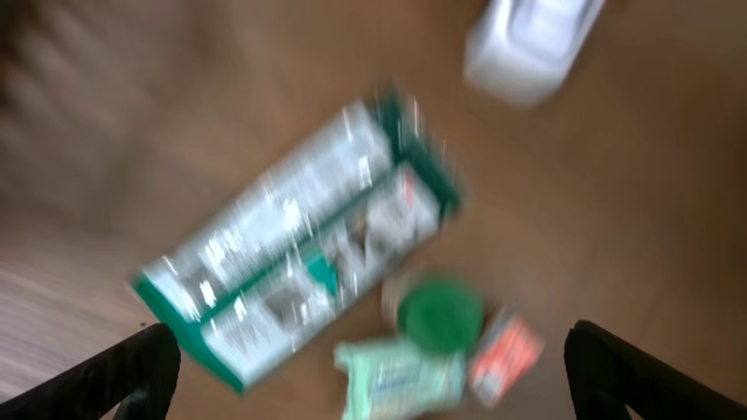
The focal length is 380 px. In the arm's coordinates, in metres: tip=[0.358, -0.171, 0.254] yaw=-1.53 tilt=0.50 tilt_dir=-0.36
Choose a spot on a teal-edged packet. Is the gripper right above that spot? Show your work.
Teal-edged packet: pixel (297, 249)
Where the gripper would land: (315, 247)
Gap right in the picture ≈ -0.016 m
Gap up in the picture ≈ -0.001 m
Picture right, in the arm's axes = (cos(yaw), sin(yaw)) = (cos(-1.53), sin(-1.53)) = (0.041, -0.999)
Picture up, in the arm's axes = (-sin(yaw), cos(yaw)) = (0.999, 0.041)
Move = gap right * picture right + gap up * picture up = -0.016 * (0.041, -0.999) + (-0.001) * (0.999, 0.041) = (-0.002, 0.016) m
Target = tip + move = (0.358, -0.171) + (-0.002, 0.016) = (0.356, -0.155) m
Length of the move = sqrt((-0.002)^2 + 0.016^2) = 0.016 m
Lined up (within 0.02 m)? 0.016 < 0.02, so yes
